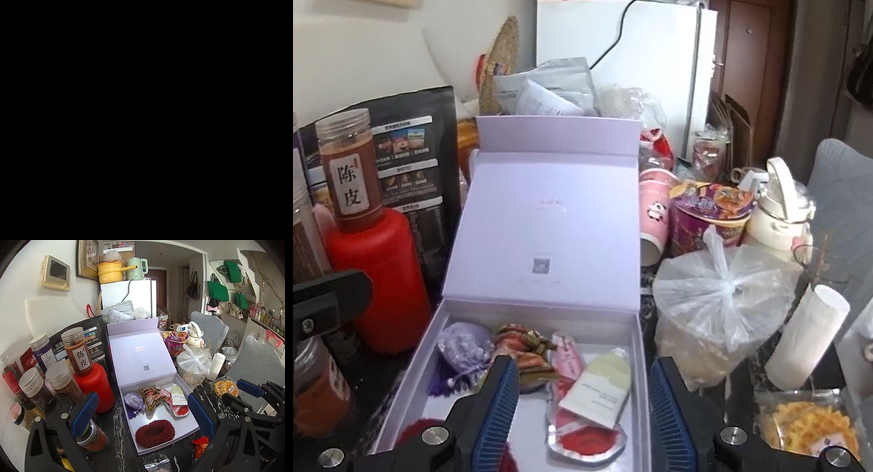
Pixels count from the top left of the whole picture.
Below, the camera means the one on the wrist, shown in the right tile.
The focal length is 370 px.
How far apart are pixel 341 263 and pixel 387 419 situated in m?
0.16

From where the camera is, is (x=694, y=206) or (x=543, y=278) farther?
(x=694, y=206)

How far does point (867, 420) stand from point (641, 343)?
1.606ft

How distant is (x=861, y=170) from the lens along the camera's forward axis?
0.64 m

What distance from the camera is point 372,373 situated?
1.163ft

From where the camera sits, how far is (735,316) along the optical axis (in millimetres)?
326

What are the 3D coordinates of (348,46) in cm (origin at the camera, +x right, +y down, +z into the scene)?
(-37.0, -31.2, 43.6)

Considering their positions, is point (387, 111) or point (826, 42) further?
point (826, 42)

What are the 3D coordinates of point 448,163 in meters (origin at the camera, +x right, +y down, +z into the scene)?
(-0.167, -0.092, 0.431)

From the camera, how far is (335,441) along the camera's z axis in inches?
10.55

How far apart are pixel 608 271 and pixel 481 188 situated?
0.20 metres

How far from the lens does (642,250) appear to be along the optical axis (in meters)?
0.54

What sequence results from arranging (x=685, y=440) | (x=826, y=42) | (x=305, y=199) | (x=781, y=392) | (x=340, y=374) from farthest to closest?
(x=826, y=42) > (x=781, y=392) > (x=340, y=374) > (x=305, y=199) > (x=685, y=440)

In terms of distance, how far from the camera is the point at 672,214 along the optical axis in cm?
55.1

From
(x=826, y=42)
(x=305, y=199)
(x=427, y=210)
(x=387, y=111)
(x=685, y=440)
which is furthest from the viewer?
(x=826, y=42)

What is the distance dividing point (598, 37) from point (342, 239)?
868 mm

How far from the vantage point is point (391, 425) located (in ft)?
0.83

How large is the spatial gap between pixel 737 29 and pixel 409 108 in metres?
3.78

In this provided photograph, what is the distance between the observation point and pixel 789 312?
0.36 metres

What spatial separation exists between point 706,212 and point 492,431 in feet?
1.55

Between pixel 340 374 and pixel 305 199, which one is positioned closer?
pixel 305 199

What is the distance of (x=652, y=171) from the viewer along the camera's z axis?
0.64 metres

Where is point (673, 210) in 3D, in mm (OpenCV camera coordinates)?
(137, -40, 543)
